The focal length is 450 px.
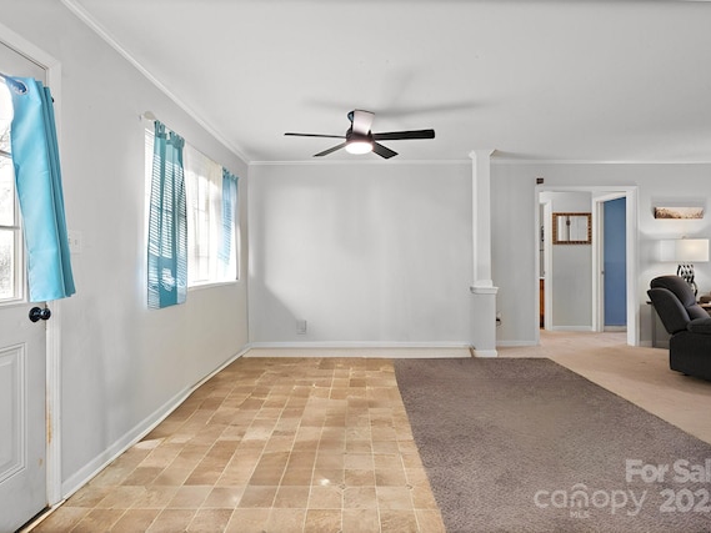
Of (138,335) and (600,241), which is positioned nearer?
(138,335)

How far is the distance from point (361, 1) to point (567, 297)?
6162 millimetres

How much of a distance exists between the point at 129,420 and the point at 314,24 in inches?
104

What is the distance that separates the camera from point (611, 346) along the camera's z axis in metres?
5.85

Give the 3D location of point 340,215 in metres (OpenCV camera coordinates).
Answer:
(-0.20, -0.67, 5.84)

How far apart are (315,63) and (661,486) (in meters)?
3.13

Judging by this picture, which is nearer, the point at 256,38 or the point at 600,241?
the point at 256,38

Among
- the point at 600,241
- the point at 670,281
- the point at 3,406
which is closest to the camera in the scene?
the point at 3,406

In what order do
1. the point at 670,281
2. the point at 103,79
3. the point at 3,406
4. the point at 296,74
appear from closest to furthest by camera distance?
the point at 3,406, the point at 103,79, the point at 296,74, the point at 670,281

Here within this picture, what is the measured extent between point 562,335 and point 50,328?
653cm

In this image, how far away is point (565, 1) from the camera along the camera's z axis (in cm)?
234

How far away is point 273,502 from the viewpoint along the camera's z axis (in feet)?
6.89

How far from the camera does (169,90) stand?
3.43m

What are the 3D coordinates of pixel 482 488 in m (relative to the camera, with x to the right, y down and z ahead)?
(0.63, 1.10, 2.21)

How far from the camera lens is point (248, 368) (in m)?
4.72

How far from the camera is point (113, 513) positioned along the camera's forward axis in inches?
79.3

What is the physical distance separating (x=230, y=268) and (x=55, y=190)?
10.2 ft

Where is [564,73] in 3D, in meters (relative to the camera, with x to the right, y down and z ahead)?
(1.48, -1.37, 3.17)

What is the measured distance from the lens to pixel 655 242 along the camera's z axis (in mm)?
5803

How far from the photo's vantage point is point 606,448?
2.66m

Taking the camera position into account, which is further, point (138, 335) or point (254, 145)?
point (254, 145)

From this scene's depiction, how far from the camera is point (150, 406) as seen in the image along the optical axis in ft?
10.2

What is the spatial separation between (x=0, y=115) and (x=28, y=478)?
1553 mm
